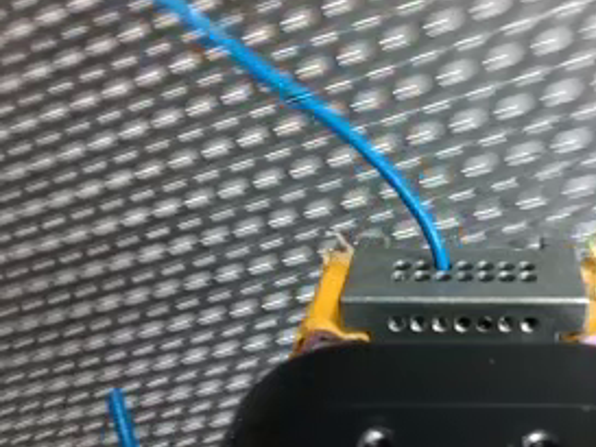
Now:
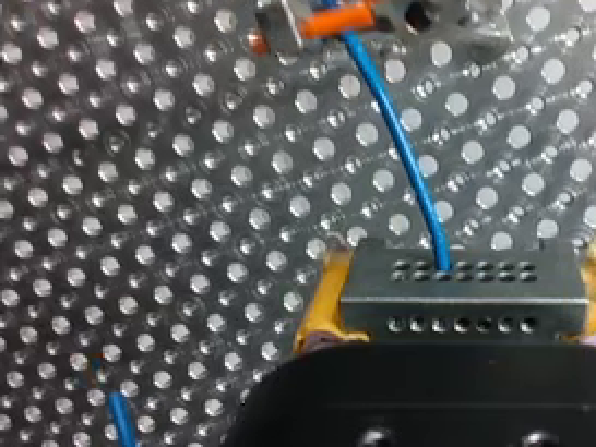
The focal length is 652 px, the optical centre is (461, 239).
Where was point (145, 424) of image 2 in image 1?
hidden
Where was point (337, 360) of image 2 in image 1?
on the gripper
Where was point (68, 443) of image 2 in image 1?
[263, 307]
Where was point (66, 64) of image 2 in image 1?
out of view
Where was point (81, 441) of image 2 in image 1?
[276, 305]
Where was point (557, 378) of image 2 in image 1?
on the gripper
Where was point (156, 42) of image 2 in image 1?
out of view
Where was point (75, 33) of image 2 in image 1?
out of view
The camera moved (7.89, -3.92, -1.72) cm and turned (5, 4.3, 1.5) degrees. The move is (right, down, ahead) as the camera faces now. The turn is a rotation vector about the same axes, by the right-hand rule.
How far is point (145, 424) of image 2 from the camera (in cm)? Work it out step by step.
In image 1: hidden, so can't triangulate
Depth by eye ≈ 33.3 cm
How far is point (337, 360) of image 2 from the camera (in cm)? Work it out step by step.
In image 1: it moves with the camera, so can't triangulate
Depth by eye ≈ 8.5 cm
